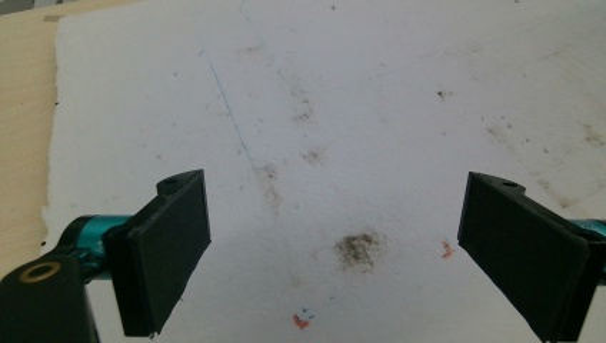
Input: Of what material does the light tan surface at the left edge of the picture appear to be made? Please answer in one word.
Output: Wood
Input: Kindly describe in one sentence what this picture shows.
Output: Two black gripper fingers with teal parts are held open above a white surface marked with dark smudges, a thin blue line and small red marks, with a light wood-coloured surface visible at the left.
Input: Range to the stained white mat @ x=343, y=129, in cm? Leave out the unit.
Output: 24.2
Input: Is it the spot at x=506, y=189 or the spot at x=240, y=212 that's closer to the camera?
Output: spot at x=506, y=189
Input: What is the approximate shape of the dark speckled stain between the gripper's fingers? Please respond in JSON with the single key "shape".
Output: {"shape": "irregular round patch"}
